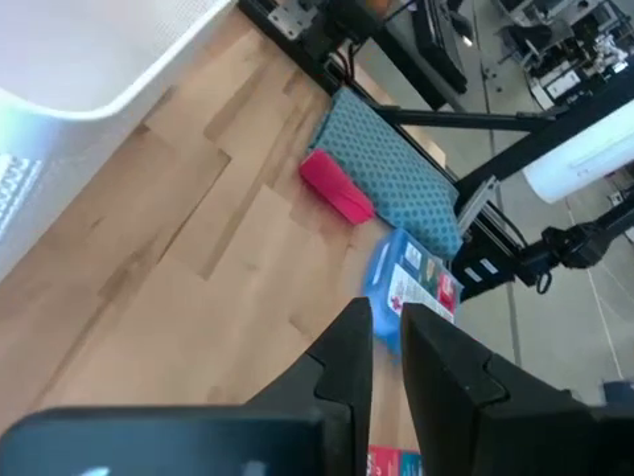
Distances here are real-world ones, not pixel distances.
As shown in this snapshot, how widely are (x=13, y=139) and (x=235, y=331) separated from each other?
249mm

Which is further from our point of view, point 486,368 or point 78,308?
point 78,308

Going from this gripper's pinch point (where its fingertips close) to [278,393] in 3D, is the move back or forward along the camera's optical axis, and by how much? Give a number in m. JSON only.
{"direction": "back", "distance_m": 0.046}

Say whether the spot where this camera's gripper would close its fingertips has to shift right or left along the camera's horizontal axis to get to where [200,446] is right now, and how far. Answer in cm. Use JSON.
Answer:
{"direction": "left", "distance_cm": 2.8}

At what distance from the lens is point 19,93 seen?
318mm

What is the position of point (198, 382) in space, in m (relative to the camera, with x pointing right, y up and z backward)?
(-0.085, -0.105, -0.315)

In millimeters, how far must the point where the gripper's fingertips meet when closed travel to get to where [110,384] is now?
239

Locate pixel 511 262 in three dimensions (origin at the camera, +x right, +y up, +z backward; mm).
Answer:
(297, -37, -630)

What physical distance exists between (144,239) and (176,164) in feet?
0.274

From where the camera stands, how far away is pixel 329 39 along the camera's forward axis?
1.735 feet

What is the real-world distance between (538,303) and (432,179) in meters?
1.461

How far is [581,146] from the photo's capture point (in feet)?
5.747

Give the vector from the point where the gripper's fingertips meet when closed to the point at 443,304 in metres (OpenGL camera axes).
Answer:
(0.117, -0.051, -0.340)

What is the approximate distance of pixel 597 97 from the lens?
438 mm

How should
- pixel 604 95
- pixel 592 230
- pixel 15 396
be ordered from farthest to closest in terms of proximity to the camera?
pixel 592 230, pixel 604 95, pixel 15 396

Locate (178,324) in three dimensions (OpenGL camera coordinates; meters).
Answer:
(-0.102, -0.064, -0.325)

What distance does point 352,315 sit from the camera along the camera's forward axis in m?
0.093

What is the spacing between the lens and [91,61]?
0.373 m

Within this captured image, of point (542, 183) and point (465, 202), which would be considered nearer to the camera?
point (465, 202)

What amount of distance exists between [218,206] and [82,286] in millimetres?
135

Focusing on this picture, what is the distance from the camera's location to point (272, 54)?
561 mm

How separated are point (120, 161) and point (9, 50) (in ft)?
0.346

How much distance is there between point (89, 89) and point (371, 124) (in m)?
0.314

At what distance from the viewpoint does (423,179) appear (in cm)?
51.2

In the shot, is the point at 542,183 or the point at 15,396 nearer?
the point at 15,396

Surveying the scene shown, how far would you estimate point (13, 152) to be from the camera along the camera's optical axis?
13.0 centimetres

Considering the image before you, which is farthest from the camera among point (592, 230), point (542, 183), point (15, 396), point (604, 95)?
point (542, 183)
